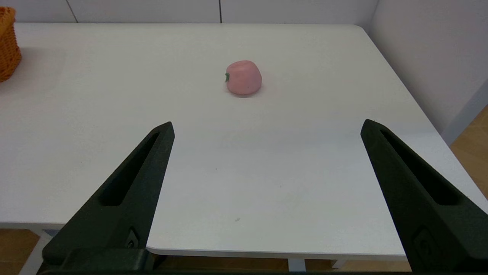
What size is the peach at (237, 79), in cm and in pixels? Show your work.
True size ≈ 6.0 cm
Endpoints: (225, 81), (261, 76)
Size in pixels = √((261 - 225)² + (81 - 76)²) = 36 px
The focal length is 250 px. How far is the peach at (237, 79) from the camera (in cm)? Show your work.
Distance = focal length · true size / size in pixels = 250 · 6.0 / 36 = 41.7 cm
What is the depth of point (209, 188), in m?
0.289
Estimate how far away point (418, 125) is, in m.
0.365
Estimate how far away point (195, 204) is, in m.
0.274
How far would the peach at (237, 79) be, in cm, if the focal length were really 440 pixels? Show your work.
Distance = focal length · true size / size in pixels = 440 · 6.0 / 36 = 73.3 cm
